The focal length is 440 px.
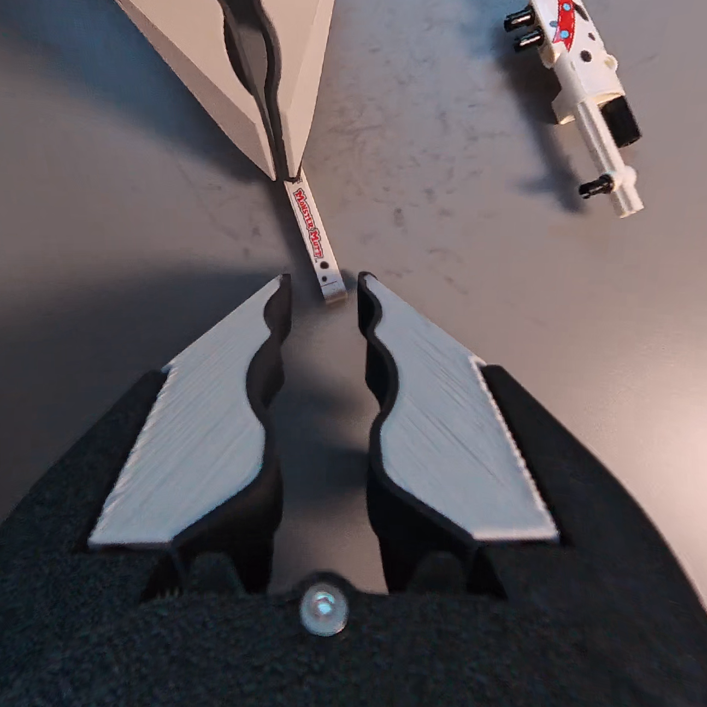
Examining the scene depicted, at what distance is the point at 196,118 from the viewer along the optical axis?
156 mm

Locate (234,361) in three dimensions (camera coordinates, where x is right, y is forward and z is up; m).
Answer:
(-0.027, 0.096, -0.001)

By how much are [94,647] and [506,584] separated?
0.05 metres

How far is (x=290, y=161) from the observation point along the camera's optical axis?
141 mm

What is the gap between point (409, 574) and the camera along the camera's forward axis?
15.4 centimetres

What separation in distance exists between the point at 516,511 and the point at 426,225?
0.11 meters

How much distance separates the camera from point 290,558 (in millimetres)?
155

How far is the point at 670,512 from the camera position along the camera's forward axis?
0.16 meters

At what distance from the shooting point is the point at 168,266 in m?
0.16

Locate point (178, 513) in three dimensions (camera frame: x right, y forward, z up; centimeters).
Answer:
(-2.7, 6.6, -2.4)

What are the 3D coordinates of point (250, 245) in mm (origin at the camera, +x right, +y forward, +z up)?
(-38, 157, 40)

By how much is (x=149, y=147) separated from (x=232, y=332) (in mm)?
100

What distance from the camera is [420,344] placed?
10.4 cm

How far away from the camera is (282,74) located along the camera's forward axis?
12.0cm

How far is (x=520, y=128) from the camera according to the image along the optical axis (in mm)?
160
